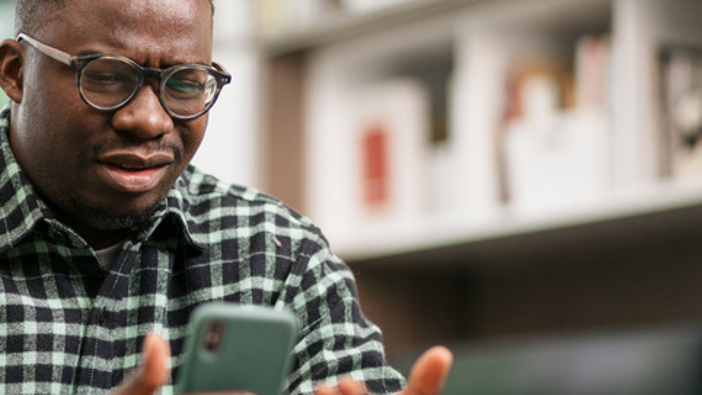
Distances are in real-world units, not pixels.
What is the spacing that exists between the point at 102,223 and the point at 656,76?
4.38ft

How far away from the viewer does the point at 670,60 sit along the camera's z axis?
2.40m

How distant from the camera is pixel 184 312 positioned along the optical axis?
138cm

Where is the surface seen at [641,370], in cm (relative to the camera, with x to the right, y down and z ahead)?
(48, 29, 236)

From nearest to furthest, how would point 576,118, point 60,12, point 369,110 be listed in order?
point 60,12
point 576,118
point 369,110

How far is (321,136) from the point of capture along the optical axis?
9.94 ft

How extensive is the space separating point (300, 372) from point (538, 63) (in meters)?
1.49

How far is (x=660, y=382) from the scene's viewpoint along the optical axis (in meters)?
2.32

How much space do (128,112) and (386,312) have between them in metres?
1.82

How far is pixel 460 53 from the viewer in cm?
276

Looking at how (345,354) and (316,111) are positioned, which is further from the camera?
(316,111)

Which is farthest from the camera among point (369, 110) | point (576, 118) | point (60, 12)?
point (369, 110)

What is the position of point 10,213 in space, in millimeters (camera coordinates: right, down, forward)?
(-319, 15, 1302)

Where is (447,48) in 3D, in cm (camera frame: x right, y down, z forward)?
(20, -31, 294)

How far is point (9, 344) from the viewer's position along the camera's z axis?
1.27 metres

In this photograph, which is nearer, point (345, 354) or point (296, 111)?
point (345, 354)

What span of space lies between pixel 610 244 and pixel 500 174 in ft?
0.87

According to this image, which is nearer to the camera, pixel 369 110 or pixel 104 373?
pixel 104 373

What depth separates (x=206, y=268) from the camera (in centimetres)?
140

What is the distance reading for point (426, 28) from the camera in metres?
2.84

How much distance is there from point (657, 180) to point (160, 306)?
4.16 feet

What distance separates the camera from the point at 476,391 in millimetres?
2670

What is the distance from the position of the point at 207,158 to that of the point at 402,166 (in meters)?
0.51
